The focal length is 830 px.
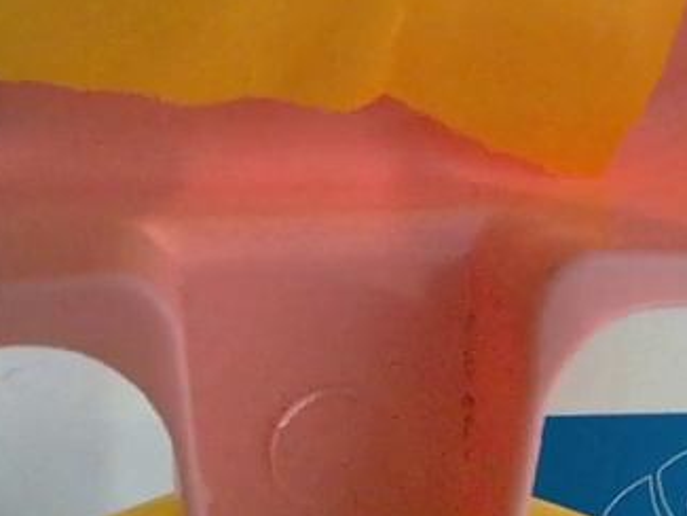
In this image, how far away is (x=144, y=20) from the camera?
0.252ft

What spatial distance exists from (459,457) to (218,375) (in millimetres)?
21

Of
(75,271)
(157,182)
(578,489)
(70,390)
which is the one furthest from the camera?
(578,489)

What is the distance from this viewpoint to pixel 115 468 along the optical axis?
0.628 metres

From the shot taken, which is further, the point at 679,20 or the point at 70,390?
the point at 70,390

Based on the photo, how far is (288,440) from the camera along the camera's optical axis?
0.217 ft

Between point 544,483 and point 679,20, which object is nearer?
point 679,20

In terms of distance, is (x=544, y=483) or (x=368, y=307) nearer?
(x=368, y=307)

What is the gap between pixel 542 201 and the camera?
0.075 m

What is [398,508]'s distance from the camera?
0.069m

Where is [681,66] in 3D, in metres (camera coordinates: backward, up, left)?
(-0.085, 0.020, -0.035)

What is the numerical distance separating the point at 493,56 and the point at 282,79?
21 mm

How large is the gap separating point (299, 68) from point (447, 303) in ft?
0.097

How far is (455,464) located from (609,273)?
0.065 feet

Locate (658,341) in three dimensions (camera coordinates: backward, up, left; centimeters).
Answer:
(-86.3, -8.5, -32.3)

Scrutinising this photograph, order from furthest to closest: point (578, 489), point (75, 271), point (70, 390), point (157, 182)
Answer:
1. point (578, 489)
2. point (70, 390)
3. point (157, 182)
4. point (75, 271)

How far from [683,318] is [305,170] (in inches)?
33.90

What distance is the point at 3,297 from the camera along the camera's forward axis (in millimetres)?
54

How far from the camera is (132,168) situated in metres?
0.078

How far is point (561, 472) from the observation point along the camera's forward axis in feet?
2.826

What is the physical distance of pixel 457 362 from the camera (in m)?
0.066

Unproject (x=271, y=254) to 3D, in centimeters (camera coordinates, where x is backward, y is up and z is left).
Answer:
(-6.3, 0.0, 0.5)

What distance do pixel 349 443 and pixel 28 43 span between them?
47 millimetres
